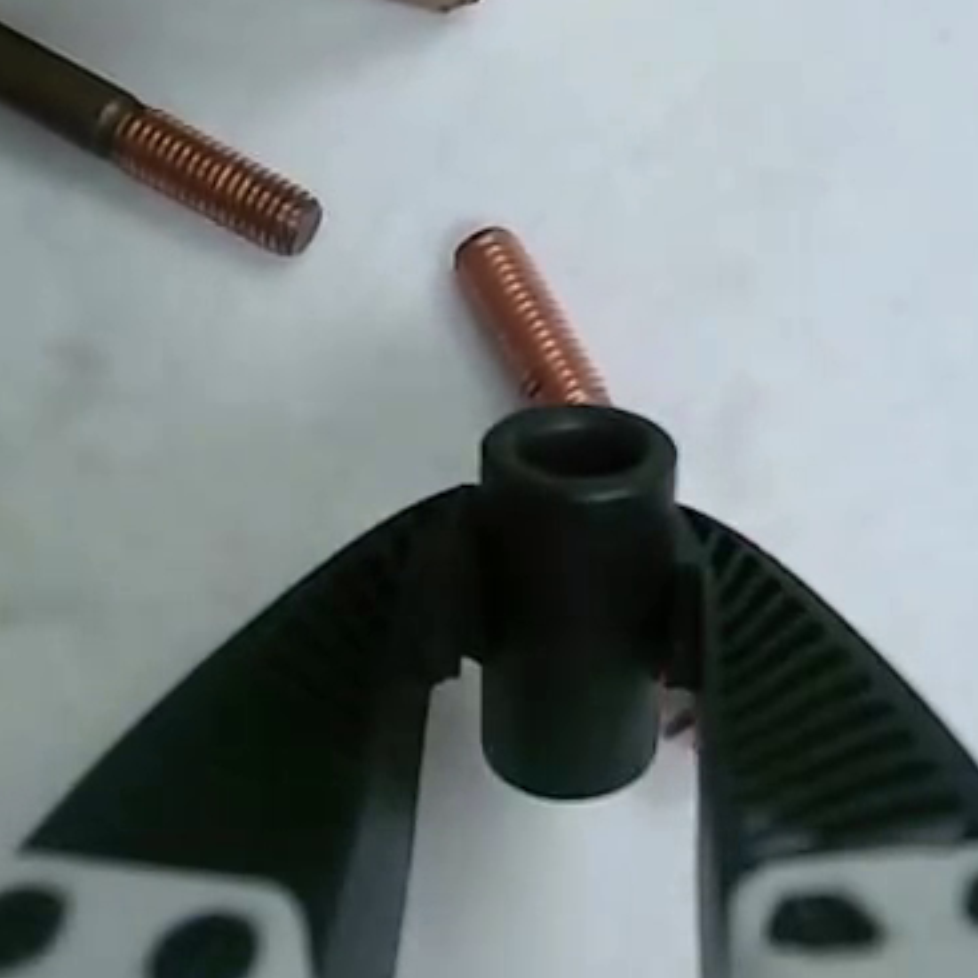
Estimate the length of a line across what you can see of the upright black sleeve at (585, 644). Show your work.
Real size ~ 4.1 cm
Opposite edges: (582, 798), (590, 406)
Size in pixels = sqrt((590 - 582)**2 + (798 - 406)**2) = 392 px
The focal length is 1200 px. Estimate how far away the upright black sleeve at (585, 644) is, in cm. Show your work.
Distance = focal length * real size / size in pixels = 1200 * 4.1 / 392 = 12.6 cm
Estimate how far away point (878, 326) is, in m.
0.163
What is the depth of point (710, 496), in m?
0.157
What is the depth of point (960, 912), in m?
0.076
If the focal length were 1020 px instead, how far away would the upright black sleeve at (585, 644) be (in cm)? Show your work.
Distance = focal length * real size / size in pixels = 1020 * 4.1 / 392 = 10.7 cm
